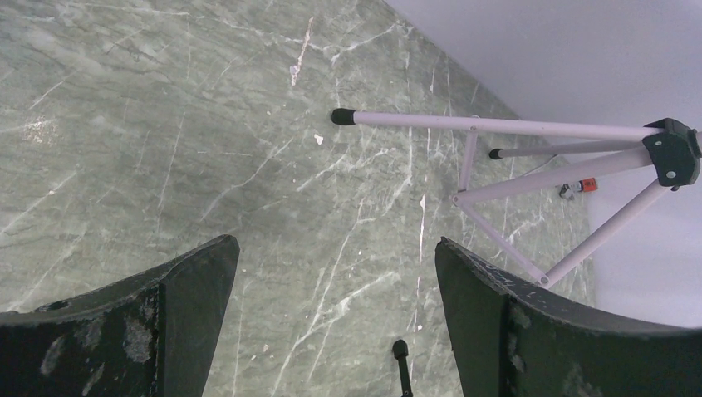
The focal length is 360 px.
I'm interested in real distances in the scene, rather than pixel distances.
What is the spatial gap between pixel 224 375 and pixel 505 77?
0.653 m

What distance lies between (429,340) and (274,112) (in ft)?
1.091

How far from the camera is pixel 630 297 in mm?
815

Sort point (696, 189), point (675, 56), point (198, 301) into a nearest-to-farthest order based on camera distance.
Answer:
point (198, 301) → point (675, 56) → point (696, 189)

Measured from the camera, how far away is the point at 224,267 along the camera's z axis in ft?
0.438

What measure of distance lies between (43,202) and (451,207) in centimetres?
46.5

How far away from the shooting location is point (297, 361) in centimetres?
33.6

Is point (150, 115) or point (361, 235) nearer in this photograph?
point (150, 115)

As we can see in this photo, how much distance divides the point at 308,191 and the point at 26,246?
0.229 m

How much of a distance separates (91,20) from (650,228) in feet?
3.544

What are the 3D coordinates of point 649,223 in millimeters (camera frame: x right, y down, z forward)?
(701, 59, 835)

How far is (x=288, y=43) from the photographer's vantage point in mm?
406

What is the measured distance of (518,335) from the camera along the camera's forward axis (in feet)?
0.249

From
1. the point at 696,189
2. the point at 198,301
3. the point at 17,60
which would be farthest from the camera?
the point at 696,189

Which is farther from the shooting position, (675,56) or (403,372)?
(675,56)

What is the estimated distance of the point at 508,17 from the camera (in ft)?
1.810

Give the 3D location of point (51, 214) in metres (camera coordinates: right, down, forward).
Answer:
(-0.208, 0.011, 0.245)

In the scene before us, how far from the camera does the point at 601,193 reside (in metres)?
0.940

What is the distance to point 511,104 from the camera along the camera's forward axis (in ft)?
2.380

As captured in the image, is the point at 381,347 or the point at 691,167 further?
the point at 381,347

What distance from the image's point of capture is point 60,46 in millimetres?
269

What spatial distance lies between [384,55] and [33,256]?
1.473ft

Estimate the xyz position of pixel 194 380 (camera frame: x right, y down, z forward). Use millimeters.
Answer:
(-48, 56, 109)
